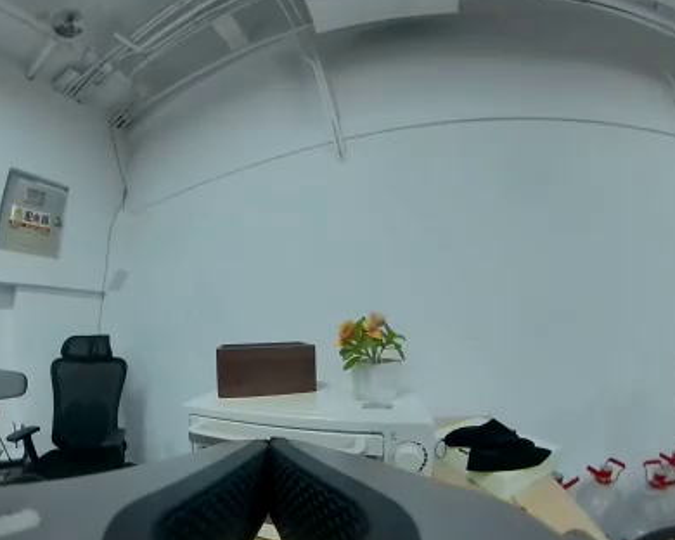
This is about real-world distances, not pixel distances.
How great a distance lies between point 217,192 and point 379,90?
114.8 cm

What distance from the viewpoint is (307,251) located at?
132.2 centimetres

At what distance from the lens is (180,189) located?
5.285 feet

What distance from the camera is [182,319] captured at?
1.397 meters

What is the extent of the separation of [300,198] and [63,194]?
1739 mm

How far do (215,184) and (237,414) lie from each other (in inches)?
61.61

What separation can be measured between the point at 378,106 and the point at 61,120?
89.39 inches

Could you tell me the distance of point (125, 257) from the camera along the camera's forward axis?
5.330 ft

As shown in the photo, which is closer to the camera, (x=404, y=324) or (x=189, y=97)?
(x=404, y=324)

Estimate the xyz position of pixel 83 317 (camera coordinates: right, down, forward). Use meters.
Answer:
(-1.780, 0.278, 1.290)

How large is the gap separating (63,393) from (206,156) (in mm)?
1836

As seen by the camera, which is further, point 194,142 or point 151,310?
point 194,142

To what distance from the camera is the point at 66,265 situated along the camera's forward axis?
3.997ft

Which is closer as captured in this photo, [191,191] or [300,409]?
[300,409]

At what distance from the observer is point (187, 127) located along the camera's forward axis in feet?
5.607

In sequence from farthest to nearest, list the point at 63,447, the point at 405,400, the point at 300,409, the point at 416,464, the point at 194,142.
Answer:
the point at 194,142 → the point at 63,447 → the point at 405,400 → the point at 300,409 → the point at 416,464

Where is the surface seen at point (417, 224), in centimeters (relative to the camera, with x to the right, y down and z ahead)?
(37.2, -21.3, 124.4)

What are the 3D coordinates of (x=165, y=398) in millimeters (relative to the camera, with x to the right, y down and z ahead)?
(-1096, 827, 1314)

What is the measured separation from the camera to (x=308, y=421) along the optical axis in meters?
0.346

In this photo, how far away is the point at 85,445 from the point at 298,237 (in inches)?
68.59

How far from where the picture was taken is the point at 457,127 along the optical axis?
4.287 ft

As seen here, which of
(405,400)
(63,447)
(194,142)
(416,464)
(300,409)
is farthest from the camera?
(194,142)

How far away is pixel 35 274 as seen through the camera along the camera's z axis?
99.2cm
